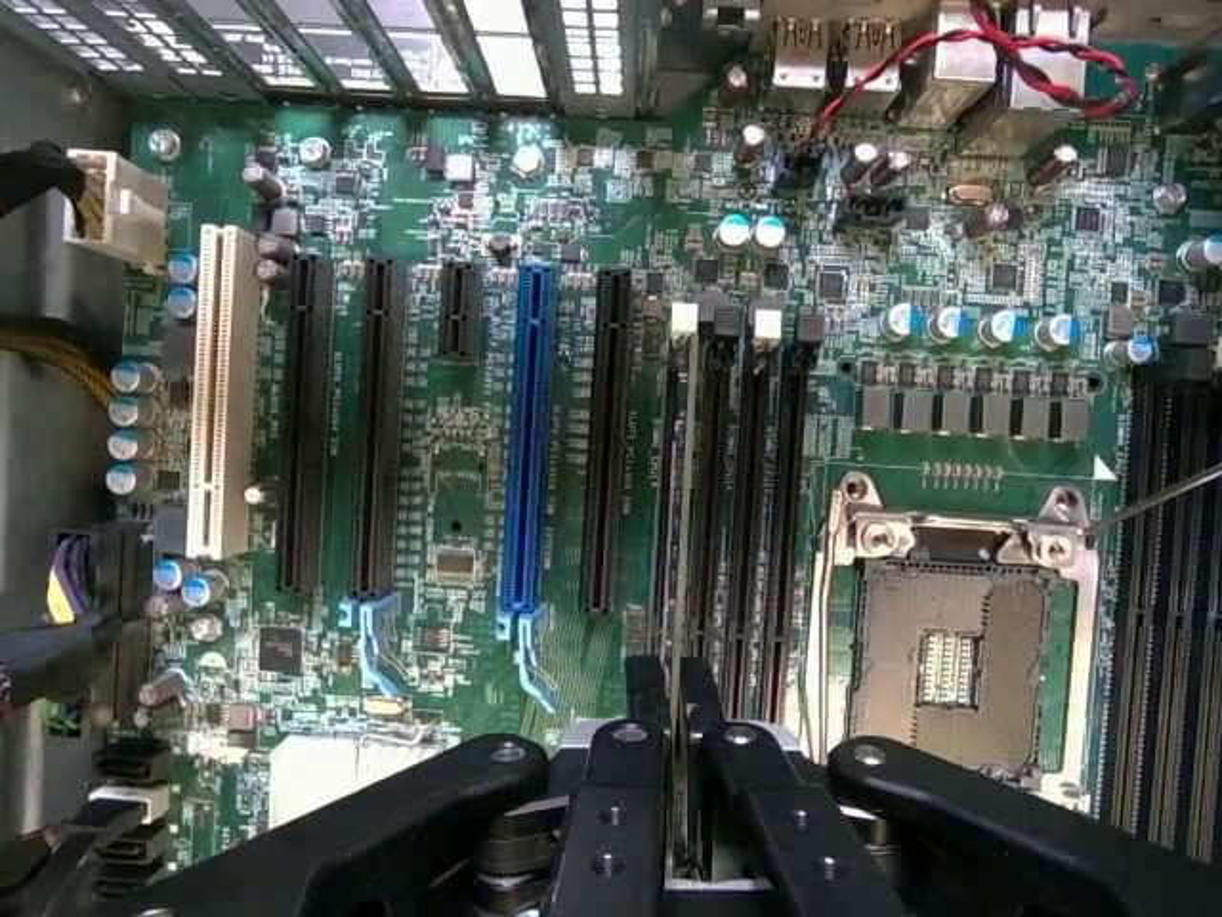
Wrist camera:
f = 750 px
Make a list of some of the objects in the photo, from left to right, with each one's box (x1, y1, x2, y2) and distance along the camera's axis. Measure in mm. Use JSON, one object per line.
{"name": "black cable", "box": [0, 311, 116, 373], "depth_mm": 190}
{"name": "black cable", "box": [0, 611, 122, 722], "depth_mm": 145}
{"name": "black cable", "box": [21, 799, 147, 917], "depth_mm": 189}
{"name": "white power connector", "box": [63, 149, 170, 275], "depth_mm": 186}
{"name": "black cable", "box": [67, 537, 94, 609], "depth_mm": 175}
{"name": "green motherboard", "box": [132, 92, 1222, 867], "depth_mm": 200}

